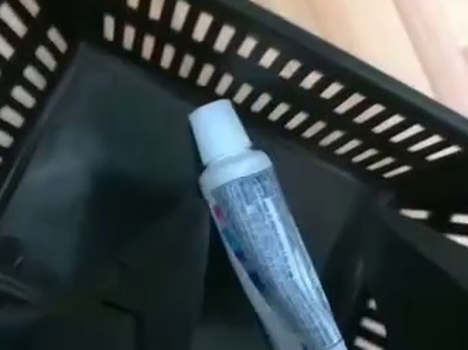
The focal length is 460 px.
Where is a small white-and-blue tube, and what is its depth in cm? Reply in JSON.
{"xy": [262, 234], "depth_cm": 13.8}
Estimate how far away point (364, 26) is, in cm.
18.7
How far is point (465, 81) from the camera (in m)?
0.196
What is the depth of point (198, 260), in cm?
9.2
